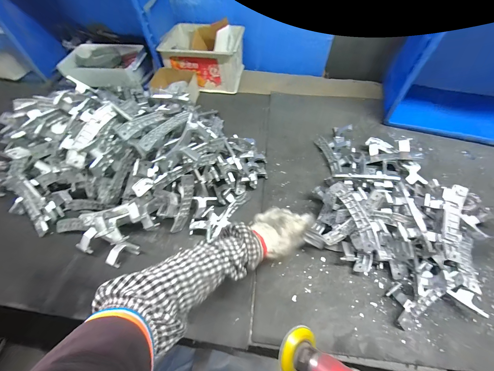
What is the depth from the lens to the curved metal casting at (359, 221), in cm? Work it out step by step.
Edges: (340, 182), (382, 260)
Actual size parallel to the image plane ≈ 19.3 cm
Size in the image = √((382 − 340)² + (260 − 182)²) = 89 px
Focal length ≈ 210 px
Distance from the camera = focal length × actual size / size in the image = 210 × 19.3 / 89 = 45.5 cm
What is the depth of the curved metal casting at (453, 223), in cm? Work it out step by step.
Edges: (456, 184), (447, 259)
Actual size parallel to the image plane ≈ 15.3 cm
Size in the image = √((456 − 447)² + (259 − 184)²) = 76 px
Distance from the camera = focal length × actual size / size in the image = 210 × 15.3 / 76 = 42.3 cm
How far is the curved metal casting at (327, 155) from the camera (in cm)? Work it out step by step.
Edges: (318, 137), (338, 173)
Actual size parallel to the image plane ≈ 12.7 cm
Size in the image = √((338 − 318)² + (173 − 137)²) = 41 px
Distance from the camera = focal length × actual size / size in the image = 210 × 12.7 / 41 = 65.0 cm
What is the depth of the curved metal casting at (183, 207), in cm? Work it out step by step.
Edges: (188, 174), (178, 232)
Actual size parallel to the image plane ≈ 13.8 cm
Size in the image = √((188 − 178)² + (232 − 174)²) = 59 px
Distance from the camera = focal length × actual size / size in the image = 210 × 13.8 / 59 = 49.1 cm
